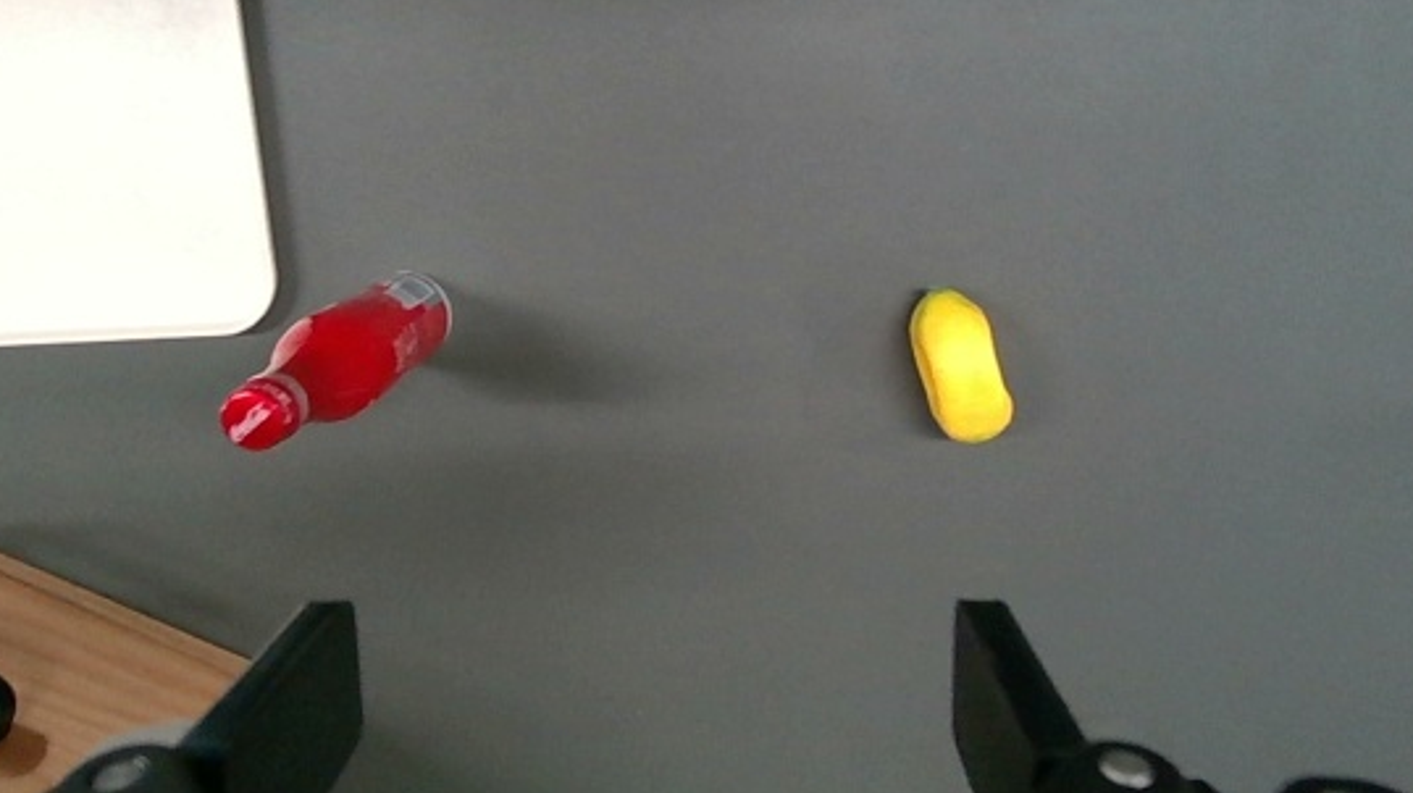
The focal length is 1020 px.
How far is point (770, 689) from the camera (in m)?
0.622
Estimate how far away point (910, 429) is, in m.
0.592
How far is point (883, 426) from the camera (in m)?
0.592
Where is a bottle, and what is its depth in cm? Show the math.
Pixel: (342, 353)
Edge pixels: (311, 315), (359, 411)
Size in the image = √((359 - 311)² + (411 - 315)²) = 107 px
Actual size ≈ 5.1 cm
Depth = focal length × actual size / size in the image = 1020 × 5.1 / 107 = 48.6 cm
